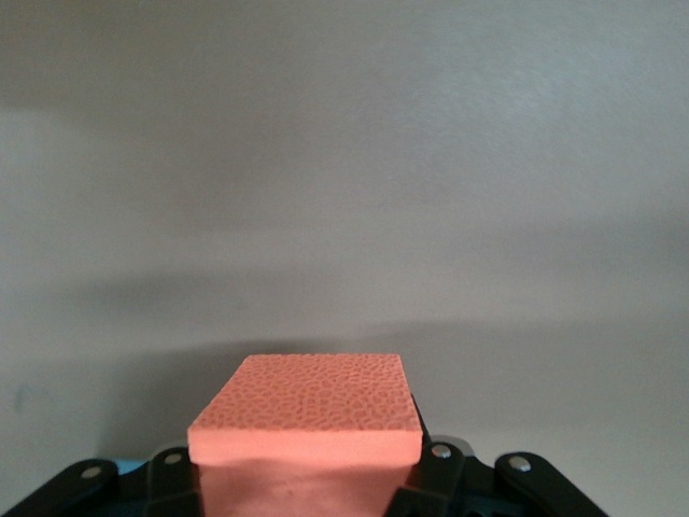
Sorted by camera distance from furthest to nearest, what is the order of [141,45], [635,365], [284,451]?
[635,365] > [141,45] > [284,451]

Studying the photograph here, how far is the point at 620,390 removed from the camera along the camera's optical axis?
24.6 cm

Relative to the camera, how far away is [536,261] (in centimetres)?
23.5

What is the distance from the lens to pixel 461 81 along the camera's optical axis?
8.67 inches

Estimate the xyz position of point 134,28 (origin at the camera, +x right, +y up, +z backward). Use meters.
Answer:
(-0.114, 0.124, -0.221)

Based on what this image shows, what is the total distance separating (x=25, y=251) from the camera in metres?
0.24

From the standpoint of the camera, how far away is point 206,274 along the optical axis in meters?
0.24

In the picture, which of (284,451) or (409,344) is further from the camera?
(409,344)

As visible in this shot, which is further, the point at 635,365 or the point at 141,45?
the point at 635,365

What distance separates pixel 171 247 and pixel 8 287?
10.6cm

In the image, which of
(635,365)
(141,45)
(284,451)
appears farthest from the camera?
(635,365)

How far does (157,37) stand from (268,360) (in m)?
0.18

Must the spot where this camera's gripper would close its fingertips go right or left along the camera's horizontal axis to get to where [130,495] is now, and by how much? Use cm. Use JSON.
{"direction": "left", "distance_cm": 4.4}

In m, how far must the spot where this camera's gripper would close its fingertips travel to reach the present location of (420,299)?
0.10

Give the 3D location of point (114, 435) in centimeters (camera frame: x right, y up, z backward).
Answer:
(-14.8, -11.2, -26.2)

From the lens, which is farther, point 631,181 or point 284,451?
point 631,181

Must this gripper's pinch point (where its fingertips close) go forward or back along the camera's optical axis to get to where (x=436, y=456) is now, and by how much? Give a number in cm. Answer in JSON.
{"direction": "back", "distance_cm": 5.3}

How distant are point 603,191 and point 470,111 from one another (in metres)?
0.09

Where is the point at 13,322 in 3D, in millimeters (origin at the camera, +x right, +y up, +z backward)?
(-204, -38, -252)

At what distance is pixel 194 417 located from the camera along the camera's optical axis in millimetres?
258

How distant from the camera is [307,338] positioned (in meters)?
0.25

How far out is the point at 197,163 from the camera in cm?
23.1

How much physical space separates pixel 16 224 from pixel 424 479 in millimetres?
266

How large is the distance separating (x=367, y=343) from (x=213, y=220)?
11.4 centimetres

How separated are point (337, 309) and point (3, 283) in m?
0.20

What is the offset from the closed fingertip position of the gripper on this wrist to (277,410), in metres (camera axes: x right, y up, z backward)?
(-0.008, 0.019, 0.050)

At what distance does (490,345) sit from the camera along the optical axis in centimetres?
24.4
